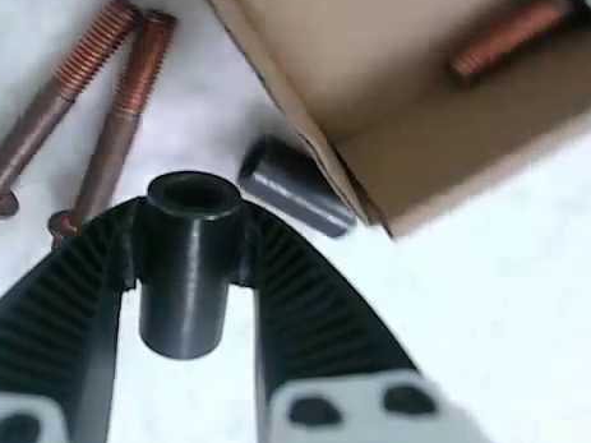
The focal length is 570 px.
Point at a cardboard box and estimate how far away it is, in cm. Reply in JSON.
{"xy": [306, 41], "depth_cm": 16.0}
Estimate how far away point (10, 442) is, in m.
0.072
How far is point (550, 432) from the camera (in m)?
0.217
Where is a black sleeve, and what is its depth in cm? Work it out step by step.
Pixel: (190, 281)
Endpoints: (177, 359), (202, 172)
Apparent size = √((202 - 177)² + (359 - 172)²) = 189 px
True size ≈ 4.2 cm
Distance from the camera = focal length × true size / apparent size = 570 × 4.2 / 189 = 12.7 cm
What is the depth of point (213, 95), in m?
0.167
